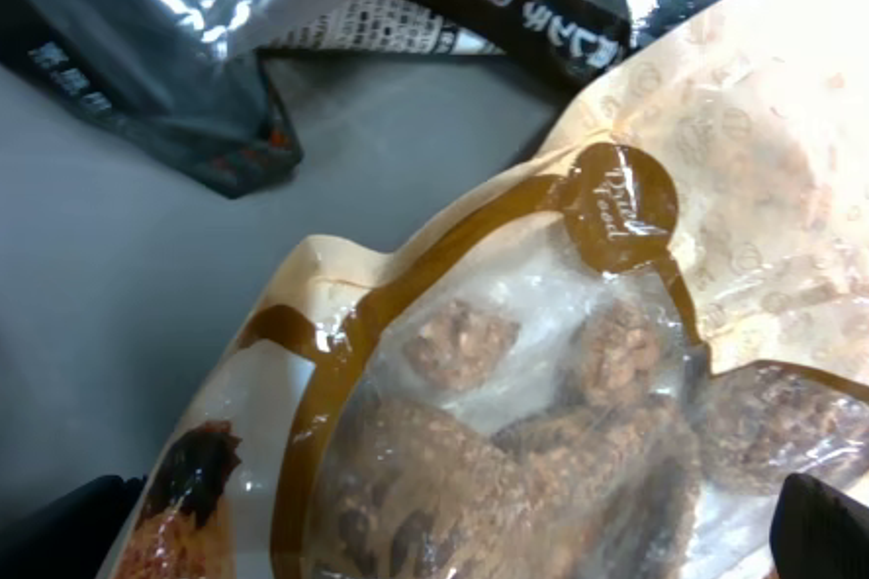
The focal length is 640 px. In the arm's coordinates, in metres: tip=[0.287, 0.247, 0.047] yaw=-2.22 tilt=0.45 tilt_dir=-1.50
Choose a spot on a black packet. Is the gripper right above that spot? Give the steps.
Black packet: at (192, 106)
Going straight down, the gripper lands at: (441, 496)
Error right in the picture ≈ -0.034 m
Error up in the picture ≈ 0.060 m
Picture right, in the arm's axes = (cos(yaw), sin(yaw)) = (cos(-2.22), sin(-2.22)) = (-0.605, -0.797)
Picture up, in the arm's axes = (-sin(yaw), cos(yaw)) = (0.797, -0.605)
Move = error right · picture right + error up · picture up = -0.034 · (-0.605, -0.797) + 0.060 · (0.797, -0.605) = (0.068, -0.009) m
New position = tip + move = (0.287, 0.247) + (0.068, -0.009) = (0.355, 0.238) m
Distance to move = √(0.068² + (-0.009)²) = 0.069 m
Lined up (within 0.02 m)? 0.069 ≥ 0.02, so no
